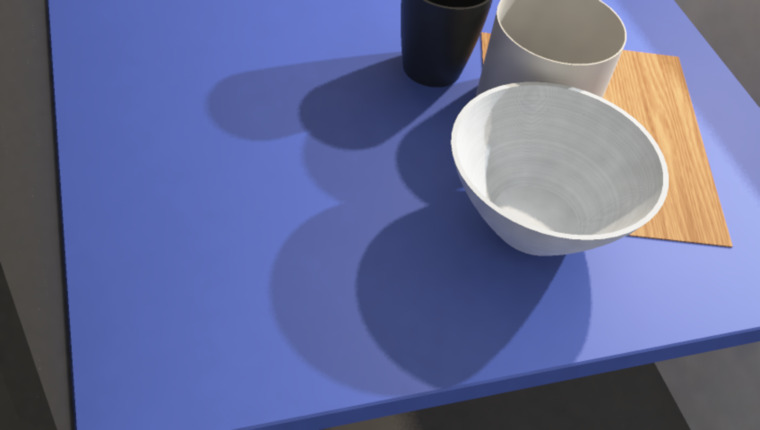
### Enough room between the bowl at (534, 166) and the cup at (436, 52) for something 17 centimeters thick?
No.

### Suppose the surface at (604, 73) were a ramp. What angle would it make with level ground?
89 deg.

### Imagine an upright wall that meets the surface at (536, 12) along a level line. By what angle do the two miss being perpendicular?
90 deg.

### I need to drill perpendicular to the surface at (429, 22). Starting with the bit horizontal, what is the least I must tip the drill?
4 deg.

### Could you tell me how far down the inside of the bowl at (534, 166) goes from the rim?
9 centimeters.

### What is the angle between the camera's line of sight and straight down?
42 deg.

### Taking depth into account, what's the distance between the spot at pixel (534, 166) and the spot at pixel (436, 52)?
17 centimeters.

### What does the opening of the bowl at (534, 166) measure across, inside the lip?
19 centimeters.

